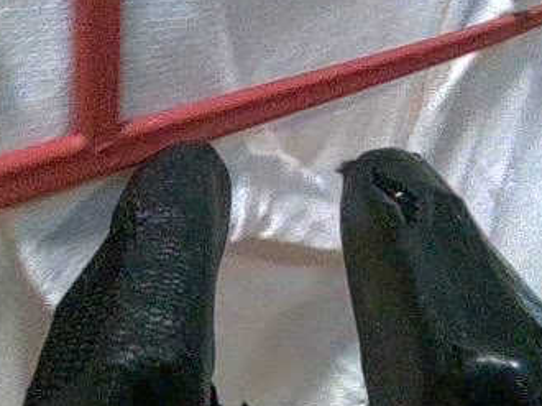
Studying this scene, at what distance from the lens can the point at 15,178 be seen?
0.305ft

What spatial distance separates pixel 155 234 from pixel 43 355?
0.016 meters

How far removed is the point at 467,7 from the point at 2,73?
0.145m

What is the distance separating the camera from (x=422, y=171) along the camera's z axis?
0.088m

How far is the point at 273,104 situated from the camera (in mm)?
128

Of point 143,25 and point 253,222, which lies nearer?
point 143,25

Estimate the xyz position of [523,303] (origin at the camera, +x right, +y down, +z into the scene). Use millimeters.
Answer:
(25, 10, 69)

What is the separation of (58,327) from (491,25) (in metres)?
0.146

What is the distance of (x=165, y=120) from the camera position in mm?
107

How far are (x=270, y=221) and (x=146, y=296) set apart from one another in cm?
7.4

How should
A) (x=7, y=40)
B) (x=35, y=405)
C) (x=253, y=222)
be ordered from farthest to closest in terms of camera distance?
(x=253, y=222), (x=7, y=40), (x=35, y=405)

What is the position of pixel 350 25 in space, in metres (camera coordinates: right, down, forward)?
(0.021, -0.046, 0.172)

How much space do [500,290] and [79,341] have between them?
0.136ft

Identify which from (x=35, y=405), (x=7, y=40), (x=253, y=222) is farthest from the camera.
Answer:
(x=253, y=222)

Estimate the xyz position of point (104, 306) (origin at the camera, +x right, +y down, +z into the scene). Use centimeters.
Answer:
(-1.6, 1.0, 6.4)

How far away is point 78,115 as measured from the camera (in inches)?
3.80

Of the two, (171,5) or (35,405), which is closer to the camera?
(35,405)

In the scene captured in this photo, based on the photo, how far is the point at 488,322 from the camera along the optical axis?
0.216 feet

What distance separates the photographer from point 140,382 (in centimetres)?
5.9

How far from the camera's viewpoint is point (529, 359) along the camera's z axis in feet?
0.208

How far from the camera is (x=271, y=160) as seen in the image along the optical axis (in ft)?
0.442
